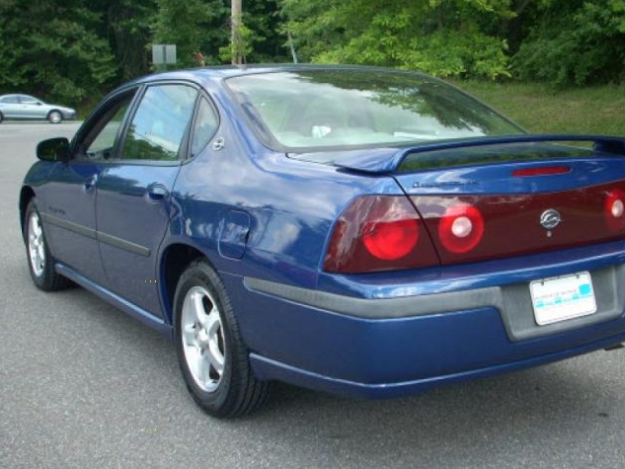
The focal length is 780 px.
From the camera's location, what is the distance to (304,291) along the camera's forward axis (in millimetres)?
2727

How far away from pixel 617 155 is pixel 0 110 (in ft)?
129

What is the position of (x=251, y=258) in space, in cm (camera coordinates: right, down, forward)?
(-23, 9, 295)

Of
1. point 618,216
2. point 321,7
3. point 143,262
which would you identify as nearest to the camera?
point 618,216

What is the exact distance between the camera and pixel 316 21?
18644 millimetres

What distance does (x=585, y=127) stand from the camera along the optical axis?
57.3 feet

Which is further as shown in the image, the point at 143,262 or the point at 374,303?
the point at 143,262

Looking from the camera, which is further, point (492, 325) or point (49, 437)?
point (49, 437)

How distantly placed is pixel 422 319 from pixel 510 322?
0.36 meters

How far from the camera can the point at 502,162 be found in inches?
114

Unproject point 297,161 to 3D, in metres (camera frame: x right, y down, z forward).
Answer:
(-0.06, -0.29, 3.05)

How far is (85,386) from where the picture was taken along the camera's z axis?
12.3ft

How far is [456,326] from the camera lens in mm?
2602

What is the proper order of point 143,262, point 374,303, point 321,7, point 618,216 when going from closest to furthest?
1. point 374,303
2. point 618,216
3. point 143,262
4. point 321,7

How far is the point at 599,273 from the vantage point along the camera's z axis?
2.94 m

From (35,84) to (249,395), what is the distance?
4978 centimetres

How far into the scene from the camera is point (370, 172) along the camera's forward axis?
9.01ft

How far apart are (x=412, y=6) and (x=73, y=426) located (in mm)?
13241

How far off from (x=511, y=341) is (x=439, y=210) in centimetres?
52

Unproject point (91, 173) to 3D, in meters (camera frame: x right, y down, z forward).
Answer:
(-1.25, -0.35, 4.46)

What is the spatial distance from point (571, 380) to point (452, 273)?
4.48 ft

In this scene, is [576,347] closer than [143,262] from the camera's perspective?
Yes

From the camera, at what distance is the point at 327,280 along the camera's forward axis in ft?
8.72
